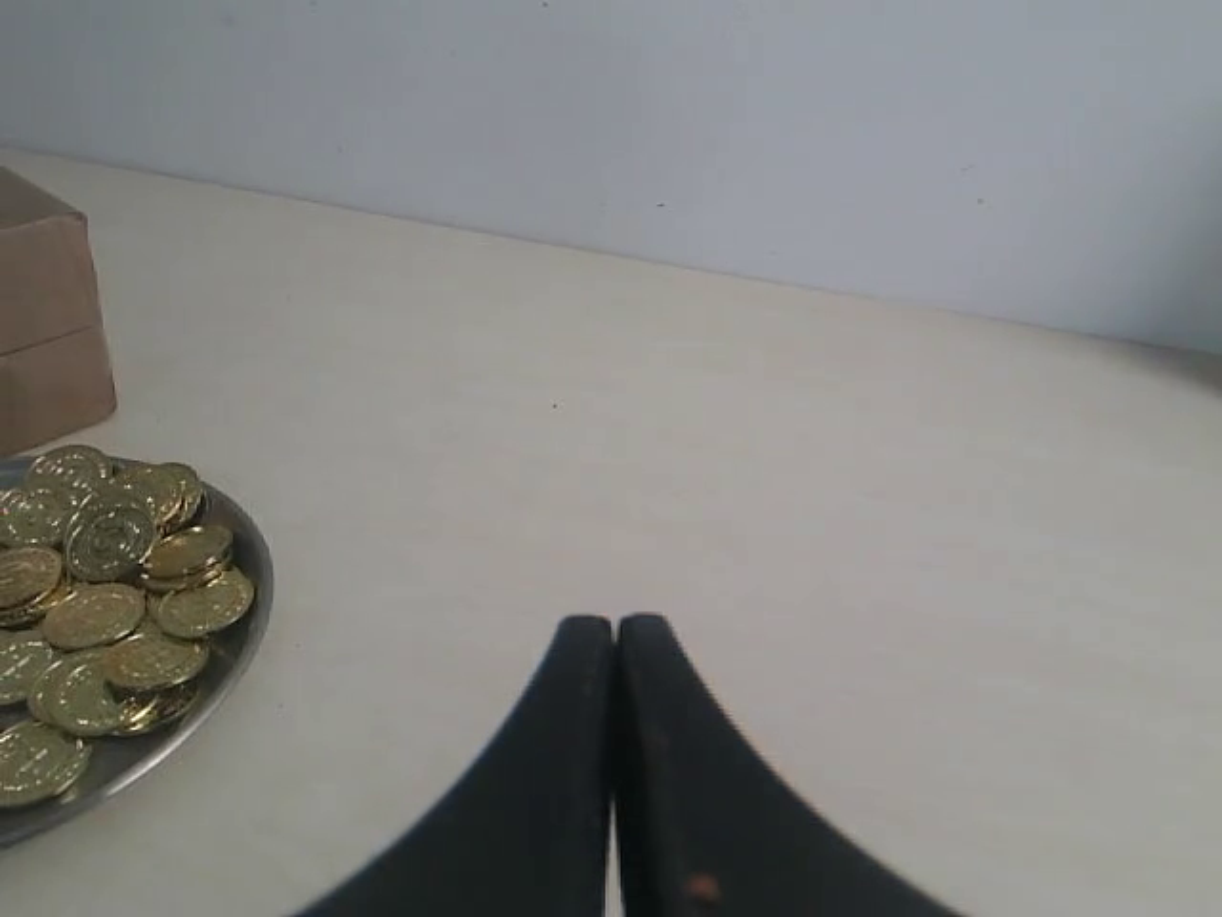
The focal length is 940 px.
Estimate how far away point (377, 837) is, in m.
0.286
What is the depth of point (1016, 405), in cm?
53.3
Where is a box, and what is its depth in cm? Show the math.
Pixel: (58, 386)
Opposite edges: (58, 199), (58, 436)
Size in pixels = 436 - 199 = 237 px
True size ~ 11.0 cm
Depth = focal length * true size / size in pixels = 940 * 11.0 / 237 = 43.6 cm
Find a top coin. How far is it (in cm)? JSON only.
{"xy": [69, 467], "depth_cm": 39.8}
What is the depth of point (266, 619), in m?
0.339
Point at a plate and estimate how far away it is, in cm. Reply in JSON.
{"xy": [121, 763], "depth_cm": 28.9}
